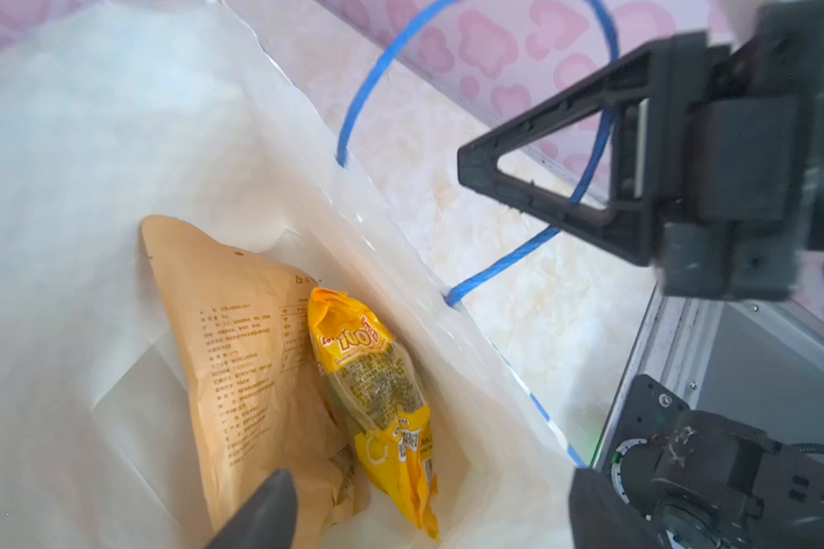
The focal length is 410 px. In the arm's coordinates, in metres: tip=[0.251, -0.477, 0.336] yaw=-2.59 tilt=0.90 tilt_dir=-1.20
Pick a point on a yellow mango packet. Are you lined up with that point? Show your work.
Yellow mango packet: pixel (366, 366)
Spot straight below the gripper: (352, 462)
Error right in the image ≈ 0.000 m
Error up in the image ≈ 0.060 m
Image right, in the arm's axes = (cos(yaw), sin(yaw)) = (cos(-2.59), sin(-2.59)) = (-0.852, -0.524)
Image up, in the arm's axes = (-sin(yaw), cos(yaw)) = (0.524, -0.852)
Move = error right × image right + error up × image up = 0.000 × (-0.852, -0.524) + 0.060 × (0.524, -0.852) = (0.031, -0.051) m
Goal = tip + move = (0.251, -0.477) + (0.031, -0.051) = (0.282, -0.528) m
Length of the move = √(0.031² + (-0.051)²) = 0.060 m
Lined up (within 0.02 m)? 0.060 ≥ 0.02, so no
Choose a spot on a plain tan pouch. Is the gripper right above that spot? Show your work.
Plain tan pouch: pixel (269, 421)
Spot straight below the gripper: (352, 462)
Error right in the image ≈ -0.065 m
Error up in the image ≈ 0.027 m
Image right, in the arm's axes = (cos(yaw), sin(yaw)) = (cos(-2.59), sin(-2.59)) = (-0.852, -0.524)
Image up, in the arm's axes = (-sin(yaw), cos(yaw)) = (0.524, -0.852)
Move = error right × image right + error up × image up = -0.065 × (-0.852, -0.524) + 0.027 × (0.524, -0.852) = (0.070, 0.011) m
Goal = tip + move = (0.251, -0.477) + (0.070, 0.011) = (0.321, -0.466) m
Length of the move = √(0.070² + 0.011²) = 0.071 m
Lined up (within 0.02 m)? 0.071 ≥ 0.02, so no
